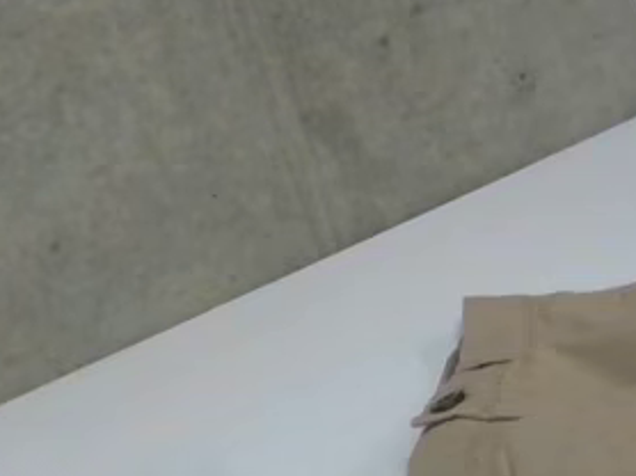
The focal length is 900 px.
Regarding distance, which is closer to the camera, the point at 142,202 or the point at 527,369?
the point at 527,369

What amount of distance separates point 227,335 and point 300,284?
0.076 m

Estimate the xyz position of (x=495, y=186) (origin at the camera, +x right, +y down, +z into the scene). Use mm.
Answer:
(152, -46, 786)

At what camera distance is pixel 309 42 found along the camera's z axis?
2.347ft

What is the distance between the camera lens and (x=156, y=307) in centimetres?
73.1

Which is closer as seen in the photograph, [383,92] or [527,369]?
[527,369]

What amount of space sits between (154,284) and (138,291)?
14 millimetres

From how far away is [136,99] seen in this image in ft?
2.233

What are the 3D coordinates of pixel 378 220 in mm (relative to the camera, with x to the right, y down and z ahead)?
(51, -16, 777)

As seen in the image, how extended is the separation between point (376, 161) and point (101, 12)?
259 mm

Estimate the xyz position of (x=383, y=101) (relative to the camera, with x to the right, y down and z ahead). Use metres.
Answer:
(0.054, -0.115, 0.751)

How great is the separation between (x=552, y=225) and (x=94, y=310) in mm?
361

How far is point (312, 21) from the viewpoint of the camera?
711mm

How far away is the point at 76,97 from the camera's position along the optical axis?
665 mm

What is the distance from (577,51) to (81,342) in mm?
495

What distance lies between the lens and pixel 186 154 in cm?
70.6

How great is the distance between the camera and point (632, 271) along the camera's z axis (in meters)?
0.607

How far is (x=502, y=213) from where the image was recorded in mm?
738

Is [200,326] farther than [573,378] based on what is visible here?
Yes

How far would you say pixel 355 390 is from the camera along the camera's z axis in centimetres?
57.5

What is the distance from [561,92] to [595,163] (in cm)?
7.9
